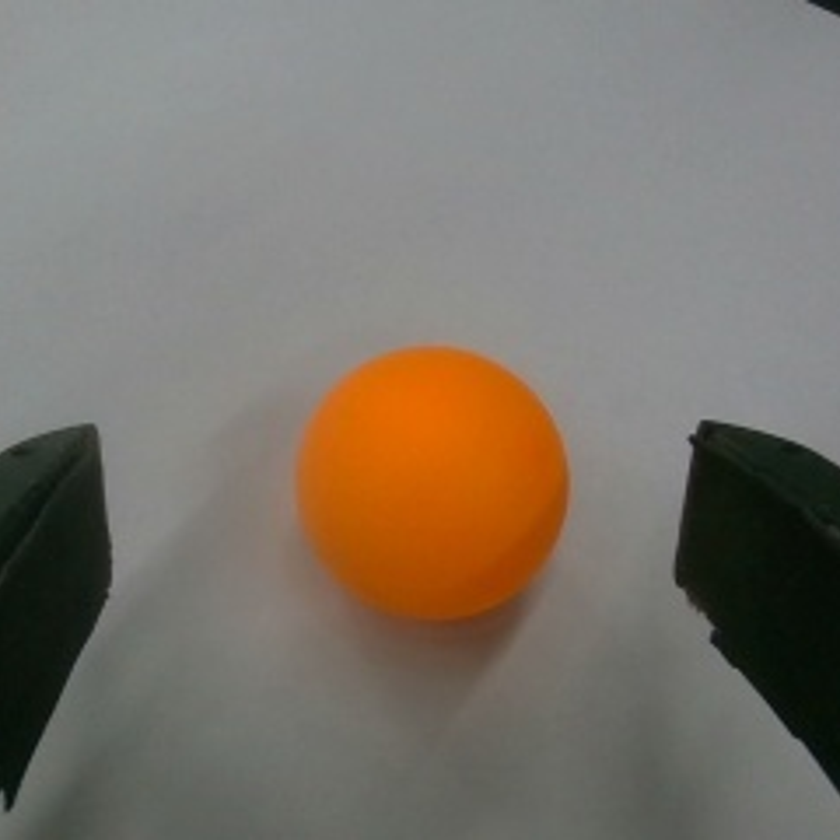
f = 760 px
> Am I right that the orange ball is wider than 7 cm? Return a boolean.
False
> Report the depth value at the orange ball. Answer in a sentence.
The camera is 10 cm from the orange ball.
